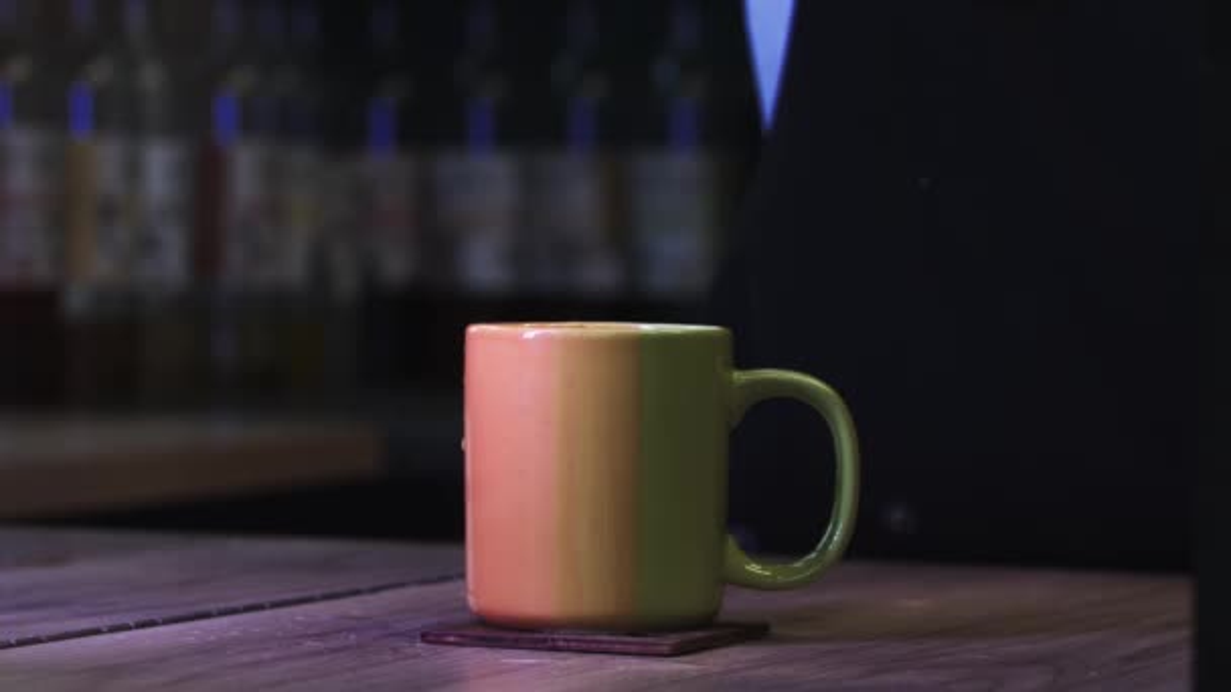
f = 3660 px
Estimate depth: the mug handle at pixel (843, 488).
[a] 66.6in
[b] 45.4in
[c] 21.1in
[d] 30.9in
b

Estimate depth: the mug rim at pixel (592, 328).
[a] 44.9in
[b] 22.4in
a

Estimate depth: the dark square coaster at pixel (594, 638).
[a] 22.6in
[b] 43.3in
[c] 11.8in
b

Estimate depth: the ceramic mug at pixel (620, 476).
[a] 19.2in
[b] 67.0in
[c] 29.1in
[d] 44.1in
d

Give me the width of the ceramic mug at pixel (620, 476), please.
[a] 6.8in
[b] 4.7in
b

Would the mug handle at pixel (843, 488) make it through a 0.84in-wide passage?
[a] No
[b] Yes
a

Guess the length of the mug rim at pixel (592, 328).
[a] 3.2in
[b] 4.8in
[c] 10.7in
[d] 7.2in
a

